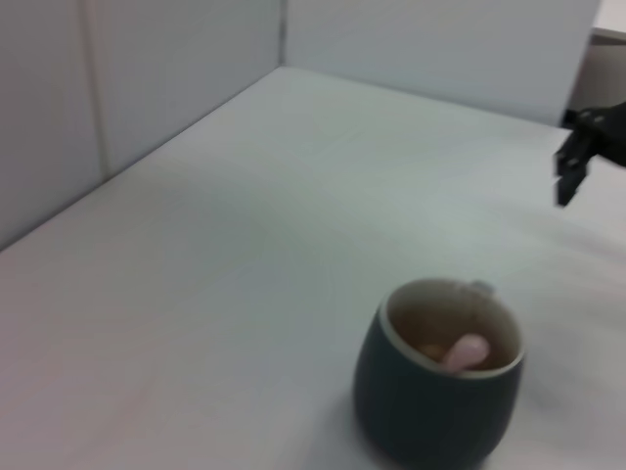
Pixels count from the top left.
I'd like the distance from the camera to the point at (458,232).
The distance between the lens and the point at (458,232) is 22.1 in.

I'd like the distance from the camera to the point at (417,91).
The distance between the lens and the point at (417,91) is 32.9 in.

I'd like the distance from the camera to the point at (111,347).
The distance between the lens and the point at (111,347) is 16.0 in.

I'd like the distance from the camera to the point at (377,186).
The distance between the lens and the point at (377,186) is 24.4 in.

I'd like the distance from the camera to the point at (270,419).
The distance between the lens and the point at (270,419) is 14.5 in.

